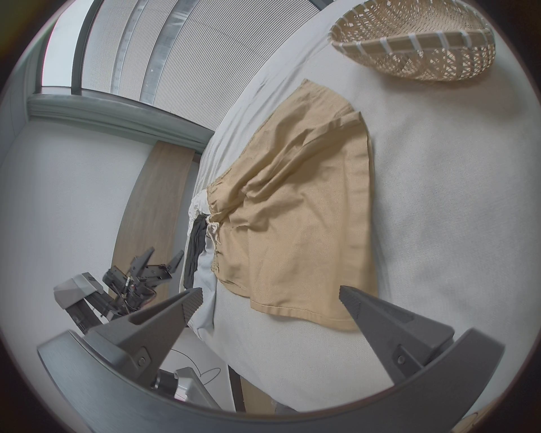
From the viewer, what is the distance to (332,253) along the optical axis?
0.164 metres

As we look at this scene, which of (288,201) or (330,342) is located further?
(288,201)

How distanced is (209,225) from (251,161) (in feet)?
0.756

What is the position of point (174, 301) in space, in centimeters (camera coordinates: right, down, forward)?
(-5.1, 4.5, 6.2)

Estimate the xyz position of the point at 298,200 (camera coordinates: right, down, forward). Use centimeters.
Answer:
(4.4, -2.5, 22.0)

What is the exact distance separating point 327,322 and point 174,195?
1224 mm

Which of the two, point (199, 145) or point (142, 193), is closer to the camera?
point (142, 193)

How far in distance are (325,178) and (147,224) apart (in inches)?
44.00

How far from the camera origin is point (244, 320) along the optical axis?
267 millimetres

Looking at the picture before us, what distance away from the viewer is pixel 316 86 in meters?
0.235

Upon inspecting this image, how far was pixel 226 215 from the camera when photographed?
0.403 m

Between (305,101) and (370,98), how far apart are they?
0.454 ft

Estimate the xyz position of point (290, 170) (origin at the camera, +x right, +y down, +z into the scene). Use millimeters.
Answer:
(31, -71, 217)

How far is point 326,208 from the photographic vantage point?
18.3 cm

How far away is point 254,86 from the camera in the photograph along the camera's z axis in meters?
0.590

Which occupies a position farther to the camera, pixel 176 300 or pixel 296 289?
pixel 296 289

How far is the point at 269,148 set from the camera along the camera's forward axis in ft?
0.891

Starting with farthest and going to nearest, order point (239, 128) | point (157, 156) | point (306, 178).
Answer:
point (157, 156), point (239, 128), point (306, 178)

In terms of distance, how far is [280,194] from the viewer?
0.238 m

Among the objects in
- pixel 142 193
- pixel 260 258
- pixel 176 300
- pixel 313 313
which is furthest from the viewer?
pixel 142 193

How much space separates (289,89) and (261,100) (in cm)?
17.3

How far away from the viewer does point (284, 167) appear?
0.717 feet

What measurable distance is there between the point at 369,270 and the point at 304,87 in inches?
14.93
